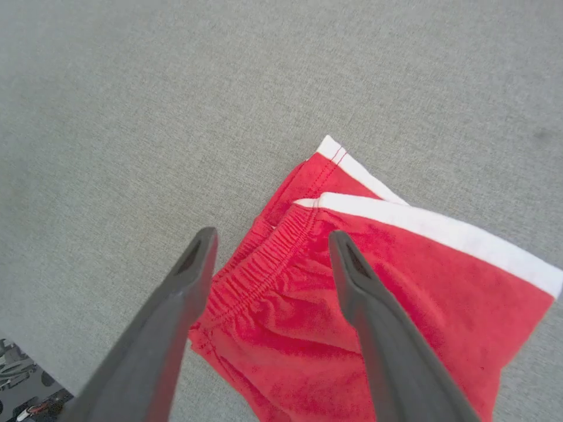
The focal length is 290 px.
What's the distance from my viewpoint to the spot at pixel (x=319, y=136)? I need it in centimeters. 21.4
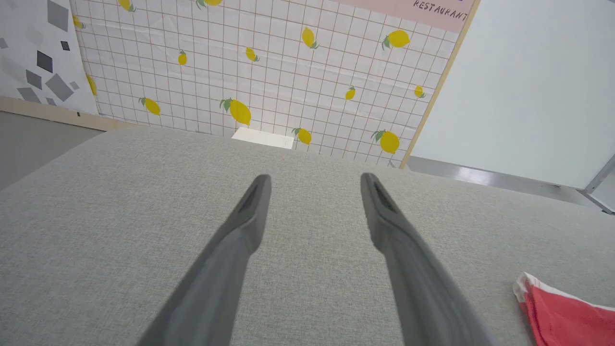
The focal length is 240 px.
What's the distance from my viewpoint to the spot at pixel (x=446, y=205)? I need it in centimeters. 34.6
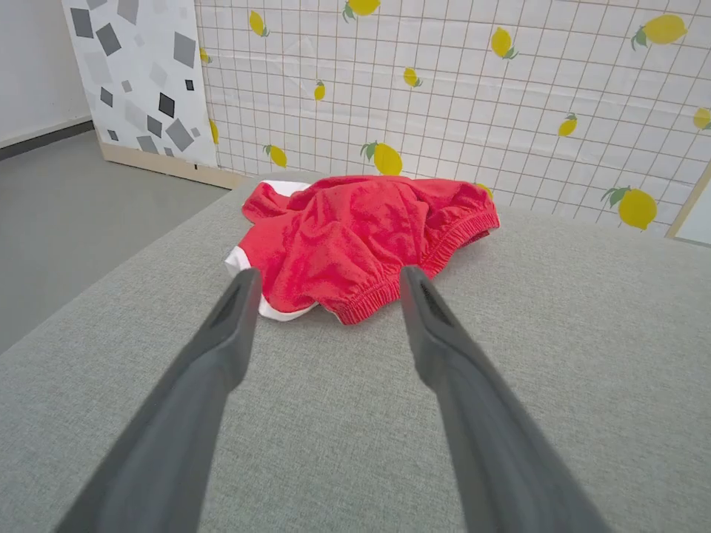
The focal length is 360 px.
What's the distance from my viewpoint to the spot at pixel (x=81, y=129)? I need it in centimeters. 159.6
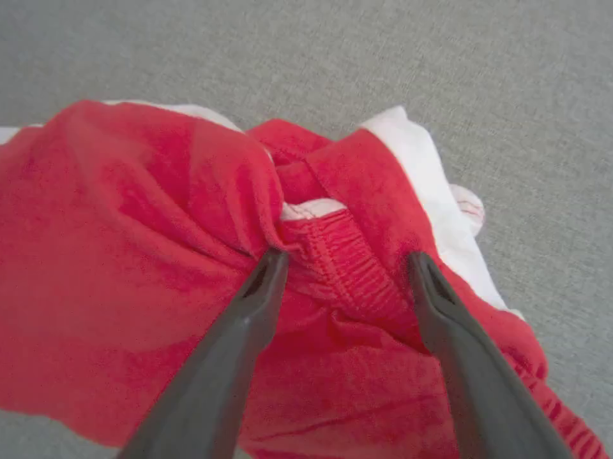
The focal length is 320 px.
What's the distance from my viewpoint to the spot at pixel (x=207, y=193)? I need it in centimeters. 11.0
